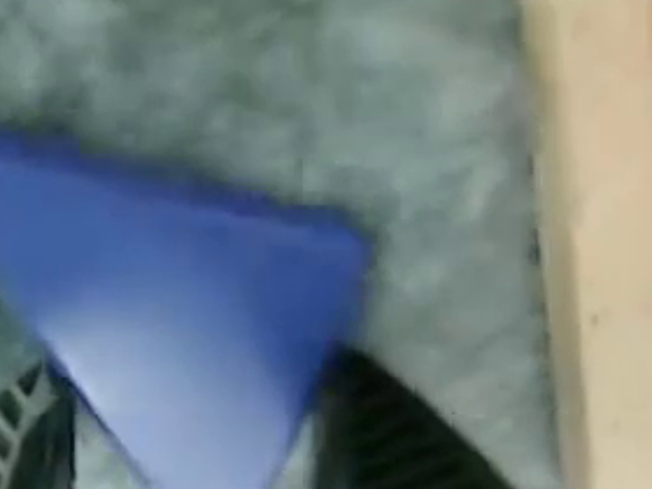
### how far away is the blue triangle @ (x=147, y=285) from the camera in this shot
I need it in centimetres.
Approx. 9.9cm

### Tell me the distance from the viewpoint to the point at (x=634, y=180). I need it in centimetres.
Approx. 10.1cm

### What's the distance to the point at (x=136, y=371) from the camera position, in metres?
Approx. 0.102m

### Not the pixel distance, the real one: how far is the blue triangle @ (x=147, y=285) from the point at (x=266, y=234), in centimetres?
Approx. 1.2cm

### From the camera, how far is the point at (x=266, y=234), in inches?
Approx. 3.9in

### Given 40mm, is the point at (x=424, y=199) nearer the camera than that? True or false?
False

